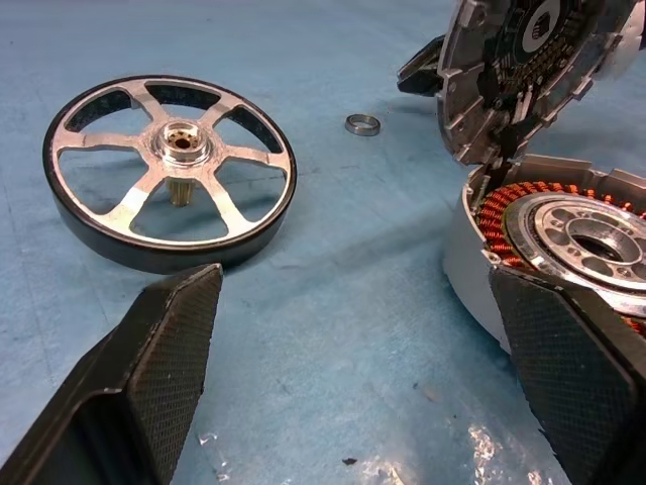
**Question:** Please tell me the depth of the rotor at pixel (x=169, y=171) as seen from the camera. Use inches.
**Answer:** 5.3

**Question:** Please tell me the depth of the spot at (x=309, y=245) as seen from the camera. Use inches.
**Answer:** 6.1

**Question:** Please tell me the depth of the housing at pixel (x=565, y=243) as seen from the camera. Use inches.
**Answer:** 5.1

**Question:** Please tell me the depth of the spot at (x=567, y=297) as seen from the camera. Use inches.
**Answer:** 2.9

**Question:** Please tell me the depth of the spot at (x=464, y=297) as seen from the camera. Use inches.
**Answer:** 5.1

